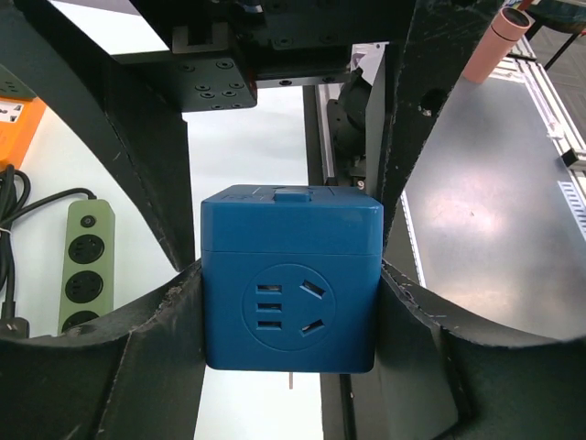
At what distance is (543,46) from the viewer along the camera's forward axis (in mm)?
2179

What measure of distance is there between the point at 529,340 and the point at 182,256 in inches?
5.80

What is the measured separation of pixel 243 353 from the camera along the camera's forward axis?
134mm

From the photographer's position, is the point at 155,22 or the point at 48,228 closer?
the point at 155,22

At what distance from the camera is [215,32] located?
0.124 m

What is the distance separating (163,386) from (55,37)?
0.101 metres

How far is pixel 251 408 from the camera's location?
0.392 metres

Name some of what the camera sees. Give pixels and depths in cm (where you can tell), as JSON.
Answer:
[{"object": "black cord", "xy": [14, 211]}, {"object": "green power strip", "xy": [81, 266], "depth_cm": 39.8}, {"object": "blue cube", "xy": [291, 274], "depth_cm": 12.8}]

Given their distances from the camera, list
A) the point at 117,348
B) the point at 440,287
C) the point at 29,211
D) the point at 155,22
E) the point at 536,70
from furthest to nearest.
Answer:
1. the point at 536,70
2. the point at 440,287
3. the point at 29,211
4. the point at 155,22
5. the point at 117,348

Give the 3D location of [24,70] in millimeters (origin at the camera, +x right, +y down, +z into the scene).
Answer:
(-83, -46, 108)

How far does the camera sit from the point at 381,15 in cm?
11.4

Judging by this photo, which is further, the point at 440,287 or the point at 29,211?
the point at 440,287

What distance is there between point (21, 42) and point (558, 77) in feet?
9.557

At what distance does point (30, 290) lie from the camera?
1.309 ft

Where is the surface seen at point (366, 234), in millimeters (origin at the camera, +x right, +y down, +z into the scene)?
(24, 4, 123)

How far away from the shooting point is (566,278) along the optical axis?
1.873 feet

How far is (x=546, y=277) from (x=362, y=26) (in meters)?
0.600

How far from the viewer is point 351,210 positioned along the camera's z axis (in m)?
0.124
